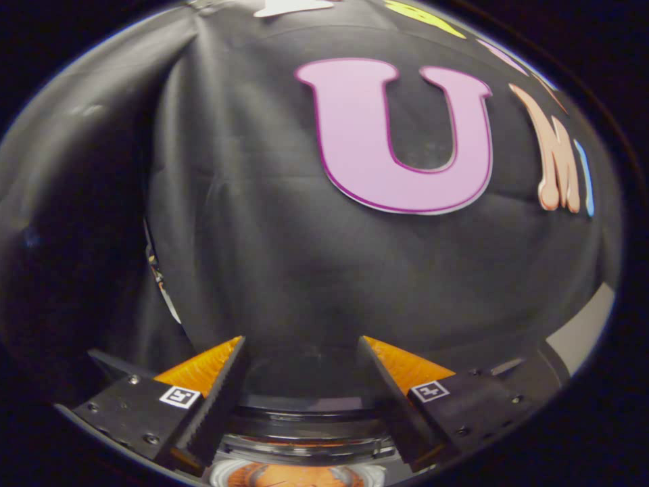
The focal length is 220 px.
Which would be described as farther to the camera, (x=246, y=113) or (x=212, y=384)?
(x=246, y=113)

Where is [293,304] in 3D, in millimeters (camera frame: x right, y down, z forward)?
(-61, 138, 422)

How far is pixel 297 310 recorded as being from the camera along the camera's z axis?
42.4 centimetres

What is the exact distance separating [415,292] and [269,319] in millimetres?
306

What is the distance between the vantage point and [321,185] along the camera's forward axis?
1.208 ft

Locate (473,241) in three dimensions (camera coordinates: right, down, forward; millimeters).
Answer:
(307, -8, 380)

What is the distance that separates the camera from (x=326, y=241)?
0.397 m

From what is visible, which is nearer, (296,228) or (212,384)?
(212,384)

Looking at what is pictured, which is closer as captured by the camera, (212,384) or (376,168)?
(212,384)

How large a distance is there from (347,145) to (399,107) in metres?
0.129

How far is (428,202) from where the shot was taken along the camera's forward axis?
1.172 feet

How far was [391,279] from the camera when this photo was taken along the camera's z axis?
41.5cm

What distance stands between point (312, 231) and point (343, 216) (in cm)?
6.3

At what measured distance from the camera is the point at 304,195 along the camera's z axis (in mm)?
373

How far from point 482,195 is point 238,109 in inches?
18.95

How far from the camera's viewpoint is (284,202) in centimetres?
37.3

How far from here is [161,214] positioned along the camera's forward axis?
32.4 centimetres
